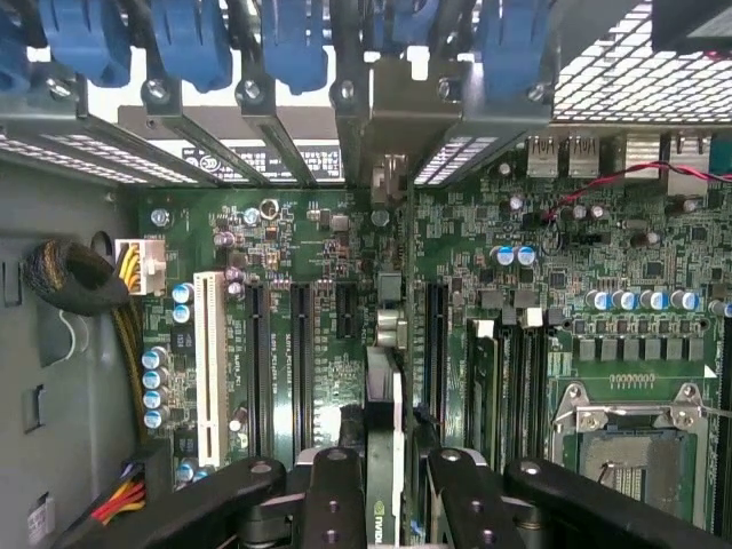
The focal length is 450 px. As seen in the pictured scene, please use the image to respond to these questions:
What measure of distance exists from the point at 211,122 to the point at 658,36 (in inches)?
3.68

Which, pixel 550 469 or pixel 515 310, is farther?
pixel 515 310

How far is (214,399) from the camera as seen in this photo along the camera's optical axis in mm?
199

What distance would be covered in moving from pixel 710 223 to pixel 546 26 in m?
0.183

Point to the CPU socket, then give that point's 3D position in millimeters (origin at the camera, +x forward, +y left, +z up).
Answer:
[630, 452], at (214, -128, -83)

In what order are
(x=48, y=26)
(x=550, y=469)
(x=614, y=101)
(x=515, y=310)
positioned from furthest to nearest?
(x=515, y=310) > (x=614, y=101) > (x=550, y=469) > (x=48, y=26)

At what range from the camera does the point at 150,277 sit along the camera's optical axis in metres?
0.190

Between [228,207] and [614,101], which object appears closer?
[614,101]

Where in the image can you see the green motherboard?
[549,285]

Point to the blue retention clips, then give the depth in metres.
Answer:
[292,45], 0.084 metres

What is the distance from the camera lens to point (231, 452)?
209 mm

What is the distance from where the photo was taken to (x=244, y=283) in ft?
0.668

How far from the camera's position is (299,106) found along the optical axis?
98 millimetres

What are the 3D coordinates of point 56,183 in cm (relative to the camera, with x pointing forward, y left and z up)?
(15.9, 11.0, 3.4)

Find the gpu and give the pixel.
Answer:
[382, 383]

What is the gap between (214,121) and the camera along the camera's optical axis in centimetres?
10.7

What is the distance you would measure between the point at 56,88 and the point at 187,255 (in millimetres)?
117

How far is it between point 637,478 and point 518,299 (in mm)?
107

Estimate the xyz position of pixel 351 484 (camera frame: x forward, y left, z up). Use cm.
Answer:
(9.4, 0.3, -4.3)

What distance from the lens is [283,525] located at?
0.094 m

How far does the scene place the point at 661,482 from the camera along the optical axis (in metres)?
0.215
